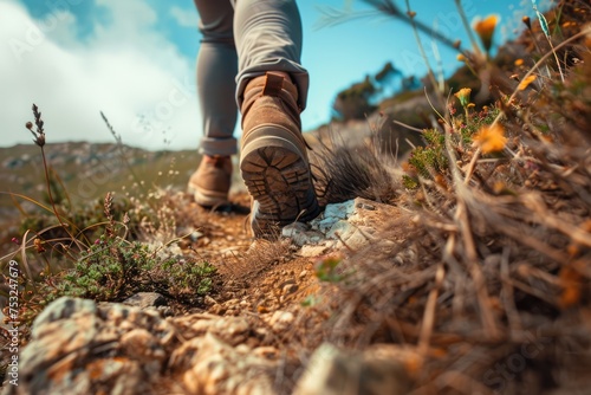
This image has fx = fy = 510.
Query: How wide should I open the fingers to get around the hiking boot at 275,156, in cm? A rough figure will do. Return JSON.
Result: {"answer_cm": 10}
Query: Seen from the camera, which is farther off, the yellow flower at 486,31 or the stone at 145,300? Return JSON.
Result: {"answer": "stone"}
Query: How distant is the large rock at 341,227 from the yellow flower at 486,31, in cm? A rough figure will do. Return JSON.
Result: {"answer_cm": 38}
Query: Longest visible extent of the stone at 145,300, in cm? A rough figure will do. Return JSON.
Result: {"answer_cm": 5}
